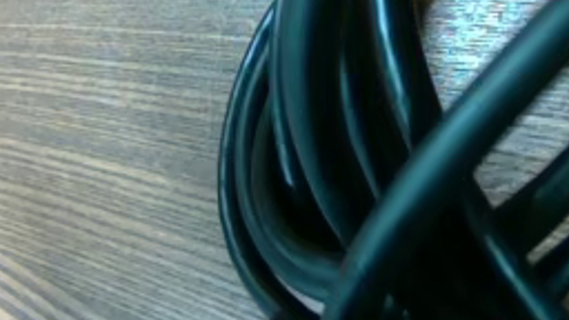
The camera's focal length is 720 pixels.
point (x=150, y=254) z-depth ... 18 centimeters.
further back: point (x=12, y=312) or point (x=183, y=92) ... Point (x=12, y=312).
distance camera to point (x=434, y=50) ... 13 centimeters.
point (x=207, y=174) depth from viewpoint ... 16 centimeters.
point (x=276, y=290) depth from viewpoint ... 13 centimeters.
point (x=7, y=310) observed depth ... 22 centimeters.
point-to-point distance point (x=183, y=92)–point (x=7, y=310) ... 10 centimeters.
